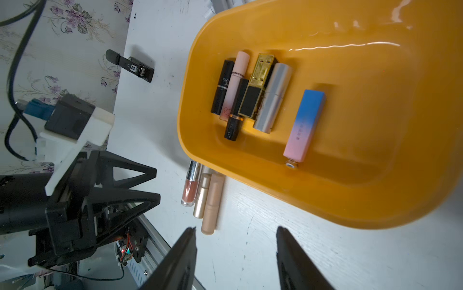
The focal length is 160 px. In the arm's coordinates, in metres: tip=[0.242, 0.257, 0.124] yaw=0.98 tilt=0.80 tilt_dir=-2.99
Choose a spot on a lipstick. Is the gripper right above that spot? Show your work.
Lipstick: pixel (227, 68)
Where the gripper would land: (291, 199)
Error right in the picture ~ -0.080 m
Error up in the picture ~ 0.163 m
Picture right, in the arm's axes = (cos(yaw), sin(yaw)) = (cos(0.98), sin(0.98)) = (0.557, 0.830)
Picture up, in the arm's axes = (-sin(yaw), cos(yaw)) = (-0.830, 0.557)
Move = error right * picture right + error up * picture up = -0.080 * (0.557, 0.830) + 0.163 * (-0.830, 0.557) = (-0.180, 0.024) m
Target = tip + move = (0.242, 0.257) + (-0.180, 0.024) = (0.062, 0.281) m
Length of the move = sqrt((-0.180)**2 + 0.024**2) = 0.182 m
Lined up (within 0.02 m)? 0.182 >= 0.02, so no
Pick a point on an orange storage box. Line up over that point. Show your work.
Orange storage box: pixel (377, 52)
Where the gripper would land: (291, 199)
Error right in the picture ~ 0.083 m
Error up in the picture ~ 0.136 m
Picture right, in the arm's axes = (cos(yaw), sin(yaw)) = (cos(0.98), sin(0.98)) = (0.557, 0.830)
Picture up, in the arm's axes = (-sin(yaw), cos(yaw)) = (-0.830, 0.557)
Move = error right * picture right + error up * picture up = 0.083 * (0.557, 0.830) + 0.136 * (-0.830, 0.557) = (-0.067, 0.145) m
Target = tip + move = (0.242, 0.257) + (-0.067, 0.145) = (0.175, 0.402) m
Length of the move = sqrt((-0.067)**2 + 0.145**2) = 0.160 m
Lined up before moving (within 0.02 m)? 0.160 >= 0.02, so no
